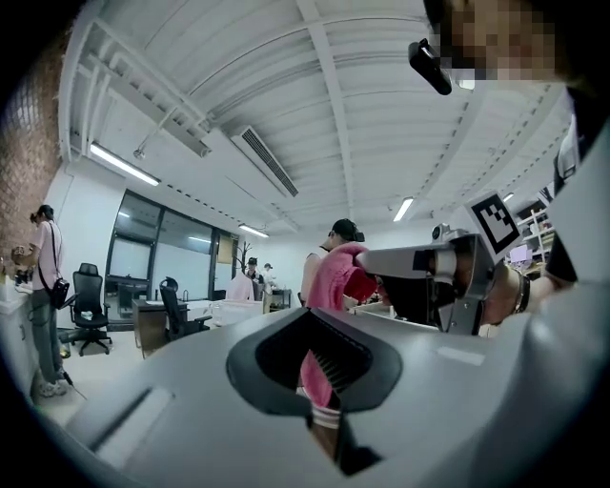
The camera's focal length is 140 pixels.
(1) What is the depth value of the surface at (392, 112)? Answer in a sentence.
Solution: The scene depth at the surface at (392, 112) is 1.52 metres.
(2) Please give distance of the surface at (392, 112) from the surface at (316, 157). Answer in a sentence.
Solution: The real-world distance between the surface at (392, 112) and the surface at (316, 157) is approximately 1.39 metres.
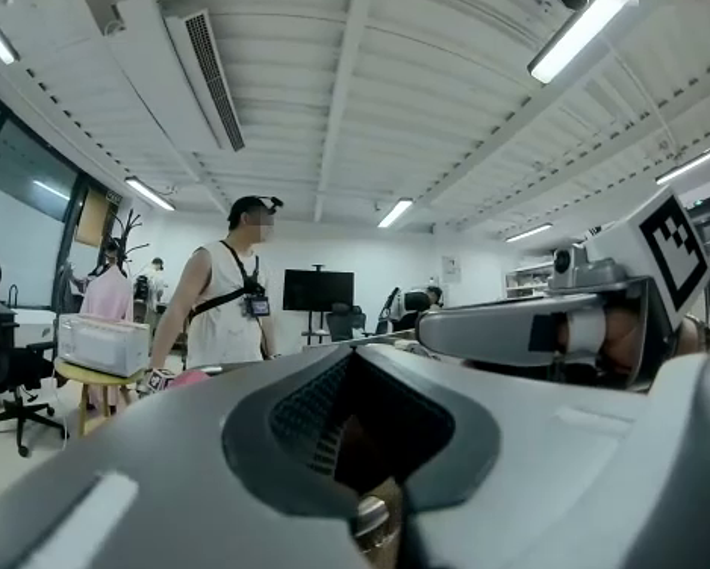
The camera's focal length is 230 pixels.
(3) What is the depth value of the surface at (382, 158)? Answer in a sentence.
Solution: The scene depth at the surface at (382, 158) is 2.71 metres.
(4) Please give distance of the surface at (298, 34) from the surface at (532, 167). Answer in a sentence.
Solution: The real-world distance between the surface at (298, 34) and the surface at (532, 167) is approximately 3.58 metres.
